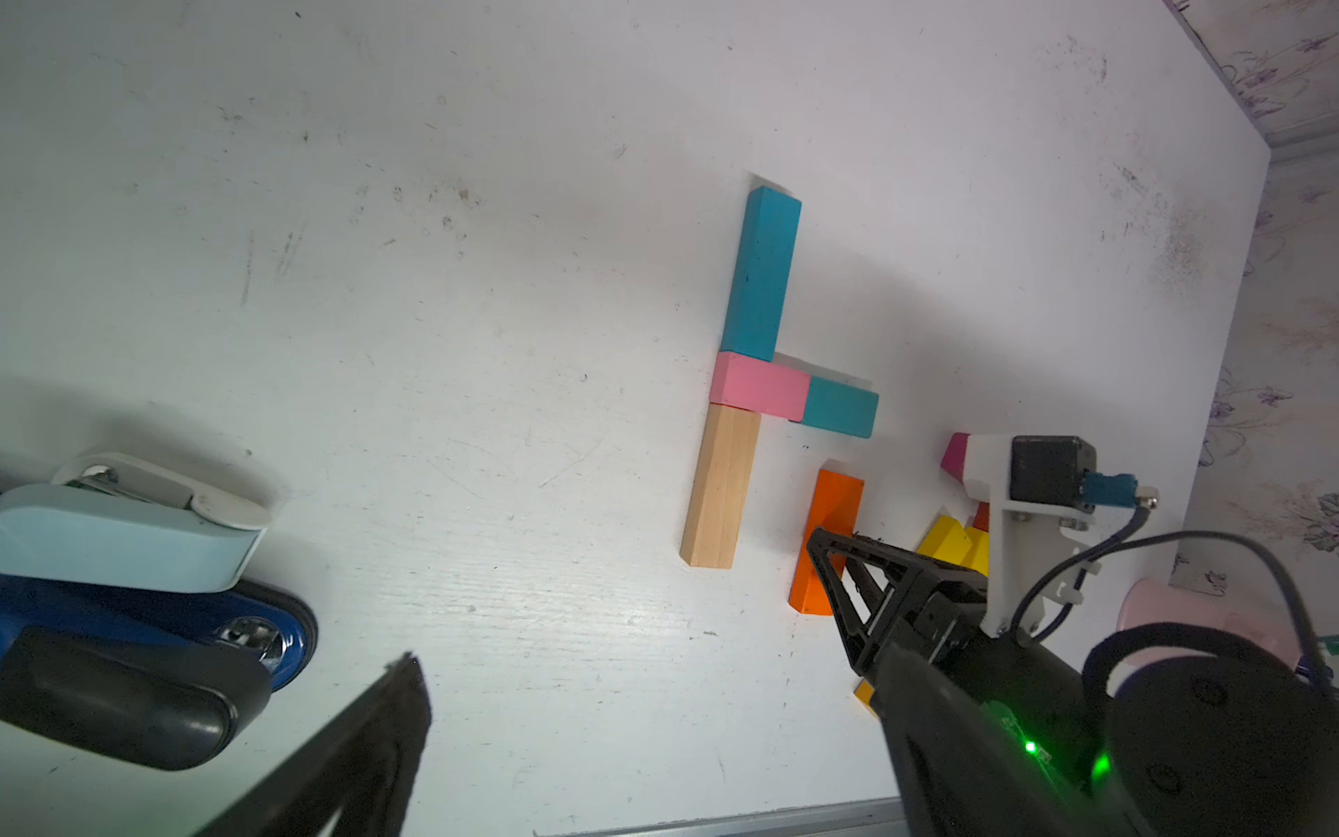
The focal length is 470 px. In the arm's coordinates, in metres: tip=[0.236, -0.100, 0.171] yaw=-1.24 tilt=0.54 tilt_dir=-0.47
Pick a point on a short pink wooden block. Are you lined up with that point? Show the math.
Short pink wooden block: at (755, 385)
Going straight down, the gripper lands at: (538, 485)
Offset right in the picture ~ 0.124 m
Offset up in the picture ~ 0.047 m
Picture right, in the arm's axes = (cos(yaw), sin(yaw)) = (cos(-1.24), sin(-1.24)) = (0.325, -0.946)
Picture up, in the arm's axes = (-sin(yaw), cos(yaw)) = (0.946, 0.325)
Move = offset right * picture right + offset up * picture up = 0.124 * (0.325, -0.946) + 0.047 * (0.946, 0.325) = (0.085, -0.102) m
New position = tip + move = (0.236, -0.100) + (0.085, -0.102) = (0.321, -0.202) m
Distance to move = sqrt(0.085**2 + (-0.102)**2) = 0.133 m
Lined up (within 0.02 m)? 0.133 >= 0.02, so no
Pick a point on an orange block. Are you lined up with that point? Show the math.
Orange block: at (834, 507)
Going straight down, the gripper lands at: (538, 485)
Offset right in the picture ~ 0.197 m
Offset up in the picture ~ -0.034 m
Picture right, in the arm's axes = (cos(yaw), sin(yaw)) = (cos(-1.24), sin(-1.24)) = (0.325, -0.946)
Picture up, in the arm's axes = (-sin(yaw), cos(yaw)) = (0.946, 0.325)
Move = offset right * picture right + offset up * picture up = 0.197 * (0.325, -0.946) + (-0.034) * (0.946, 0.325) = (0.032, -0.197) m
New position = tip + move = (0.236, -0.100) + (0.032, -0.197) = (0.268, -0.297) m
Distance to move = sqrt(0.032**2 + (-0.197)**2) = 0.200 m
Lined up (within 0.02 m)? 0.200 >= 0.02, so no
